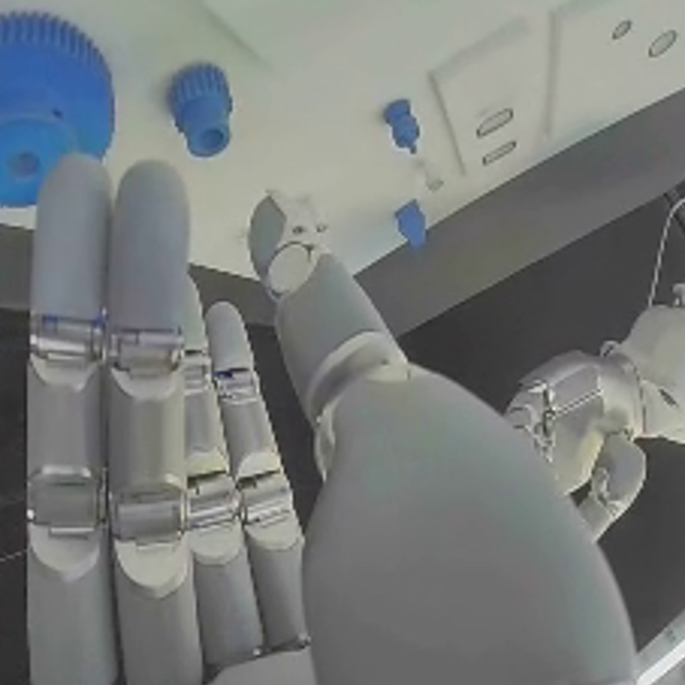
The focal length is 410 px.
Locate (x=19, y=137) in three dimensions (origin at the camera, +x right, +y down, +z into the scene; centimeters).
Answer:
(-9.1, -5.0, 9.0)

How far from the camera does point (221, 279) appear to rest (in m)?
0.29

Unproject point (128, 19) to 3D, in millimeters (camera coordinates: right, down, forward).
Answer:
(-64, -81, 102)

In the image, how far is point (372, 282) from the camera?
44.3 centimetres

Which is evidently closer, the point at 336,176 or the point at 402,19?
the point at 402,19

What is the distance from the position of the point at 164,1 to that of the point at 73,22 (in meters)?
0.03

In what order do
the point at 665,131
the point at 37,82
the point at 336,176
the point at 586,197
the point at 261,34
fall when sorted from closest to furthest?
1. the point at 37,82
2. the point at 261,34
3. the point at 336,176
4. the point at 665,131
5. the point at 586,197

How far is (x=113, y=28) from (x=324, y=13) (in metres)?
0.07

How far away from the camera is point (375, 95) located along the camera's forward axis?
18.5cm

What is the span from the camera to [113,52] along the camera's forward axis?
0.11 m

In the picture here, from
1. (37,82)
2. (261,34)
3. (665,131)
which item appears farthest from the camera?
(665,131)

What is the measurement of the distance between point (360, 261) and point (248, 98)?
222mm

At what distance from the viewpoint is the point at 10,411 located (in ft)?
1.74

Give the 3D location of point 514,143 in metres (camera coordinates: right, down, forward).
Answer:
(0.117, -0.112, 0.256)

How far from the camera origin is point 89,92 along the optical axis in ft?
0.33

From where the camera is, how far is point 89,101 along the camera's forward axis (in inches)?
4.01

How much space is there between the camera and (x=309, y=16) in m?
0.12

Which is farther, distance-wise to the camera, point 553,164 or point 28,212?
point 553,164

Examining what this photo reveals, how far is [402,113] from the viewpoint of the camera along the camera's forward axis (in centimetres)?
19.6

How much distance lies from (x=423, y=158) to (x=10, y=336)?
0.67 meters

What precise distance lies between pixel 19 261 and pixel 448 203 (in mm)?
308

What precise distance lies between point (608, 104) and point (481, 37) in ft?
0.50

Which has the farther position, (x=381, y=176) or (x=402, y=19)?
(x=381, y=176)
